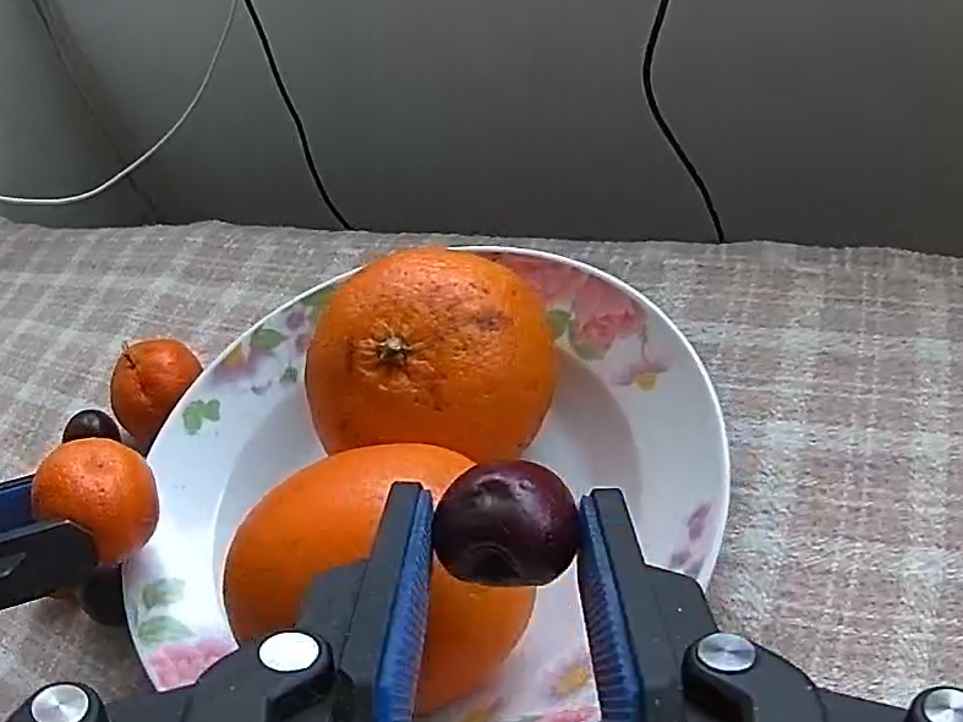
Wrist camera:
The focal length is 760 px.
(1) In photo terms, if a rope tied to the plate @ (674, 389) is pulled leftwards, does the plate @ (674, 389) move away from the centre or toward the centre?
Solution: Toward the centre.
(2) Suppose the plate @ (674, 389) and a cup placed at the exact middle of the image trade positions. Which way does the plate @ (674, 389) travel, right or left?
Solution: Left.
